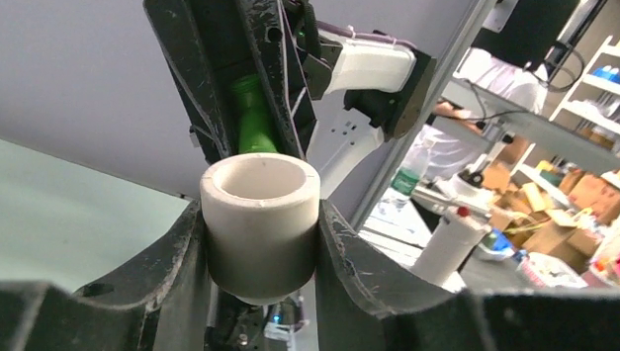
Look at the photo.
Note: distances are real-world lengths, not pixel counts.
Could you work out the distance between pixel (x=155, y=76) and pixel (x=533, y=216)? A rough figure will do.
400 centimeters
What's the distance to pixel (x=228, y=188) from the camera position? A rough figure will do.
12 centimeters
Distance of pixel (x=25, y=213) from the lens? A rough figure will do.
59 centimeters
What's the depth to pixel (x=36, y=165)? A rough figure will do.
69 centimeters
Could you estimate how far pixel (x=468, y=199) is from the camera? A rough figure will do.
147 centimeters
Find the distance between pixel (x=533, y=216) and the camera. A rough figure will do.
401 centimeters
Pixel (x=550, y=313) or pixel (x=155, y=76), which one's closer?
Pixel (x=550, y=313)
